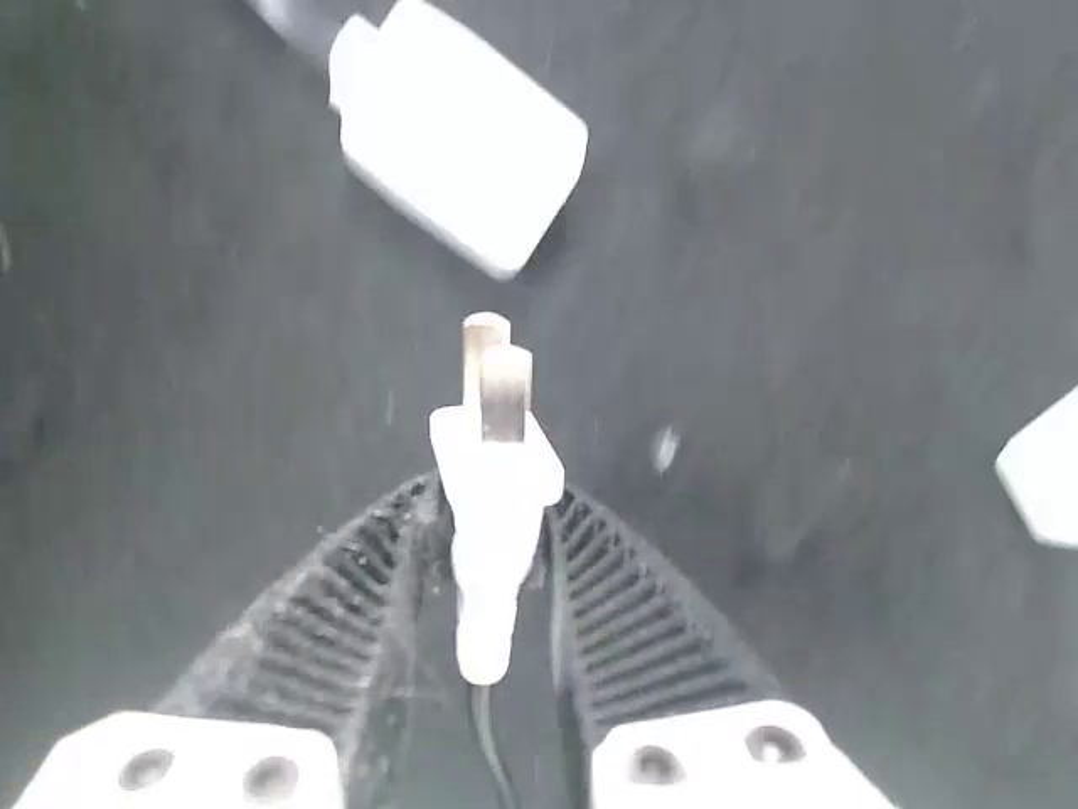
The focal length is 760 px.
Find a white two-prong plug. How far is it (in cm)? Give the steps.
Position in the image: (499, 467)
Edges: (450, 503), (564, 489)
Size in pixels = √((564 − 450)² + (503 − 489)²) = 115 px
Real size ≈ 1.8 cm
Distance = focal length × real size ÷ size in pixels = 760 × 1.8 ÷ 115 = 11.9 cm
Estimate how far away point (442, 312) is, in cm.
18.3
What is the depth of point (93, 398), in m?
0.168
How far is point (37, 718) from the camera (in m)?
0.164
